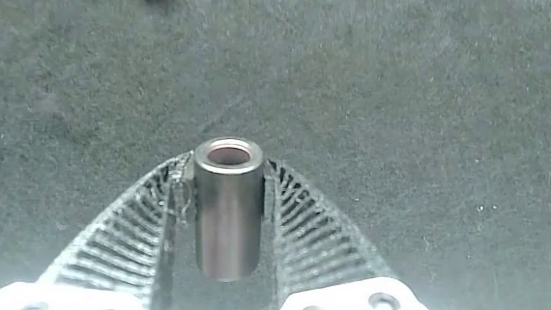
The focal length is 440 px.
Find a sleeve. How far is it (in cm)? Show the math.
Position in the image: (228, 226)
Endpoints: (226, 281), (230, 138)
Size in pixels = √((230 − 226)² + (281 − 138)²) = 143 px
Actual size ≈ 4.1 cm
Distance from the camera = focal length × actual size ÷ size in pixels = 440 × 4.1 ÷ 143 = 12.6 cm
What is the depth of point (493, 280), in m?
0.185
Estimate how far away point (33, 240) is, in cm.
20.2
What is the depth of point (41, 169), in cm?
20.5
